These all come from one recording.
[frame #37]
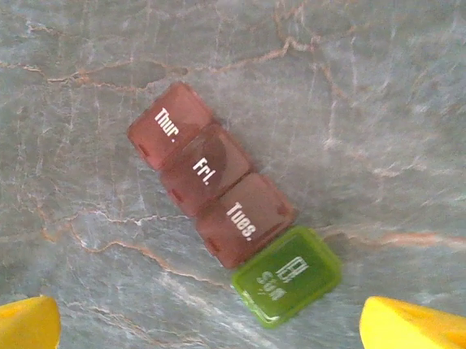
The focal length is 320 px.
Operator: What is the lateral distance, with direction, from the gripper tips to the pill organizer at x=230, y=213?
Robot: Right 0.9 centimeters
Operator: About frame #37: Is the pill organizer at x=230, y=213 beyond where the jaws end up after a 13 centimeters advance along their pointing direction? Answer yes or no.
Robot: No
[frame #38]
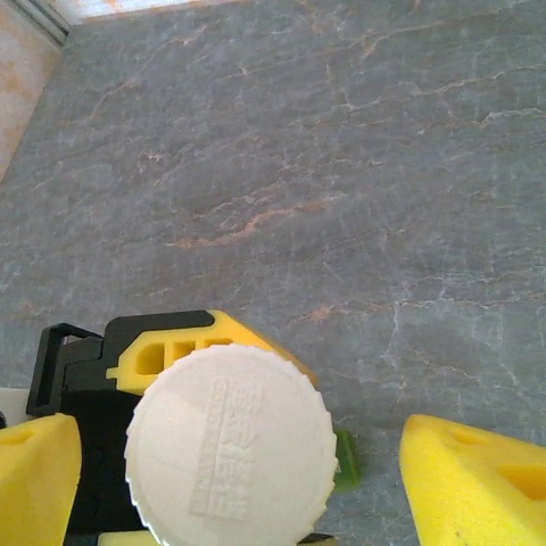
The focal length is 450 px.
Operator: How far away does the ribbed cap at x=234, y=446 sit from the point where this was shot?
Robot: 8.3 centimeters
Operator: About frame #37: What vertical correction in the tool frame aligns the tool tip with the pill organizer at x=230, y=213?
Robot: Up 0.3 centimeters
